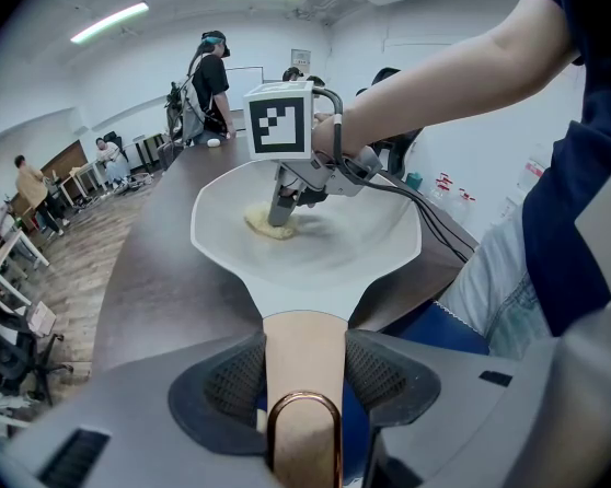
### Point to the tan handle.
(306, 335)

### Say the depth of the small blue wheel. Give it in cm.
The camera can't see the small blue wheel from here.

